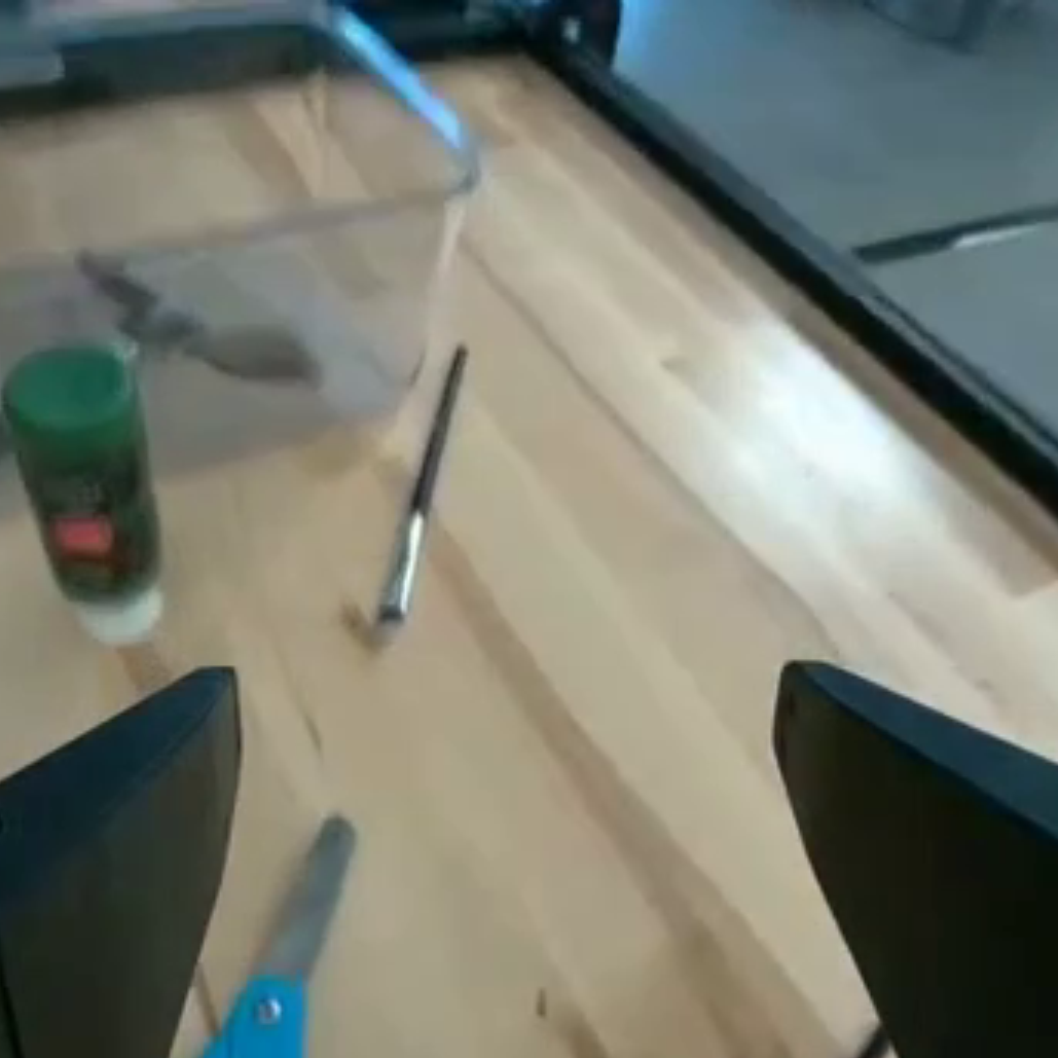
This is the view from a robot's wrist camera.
Operator: In the real world, how wide is the green pot located at (75, 479)? Reply in plain English.
Robot: 30 millimetres
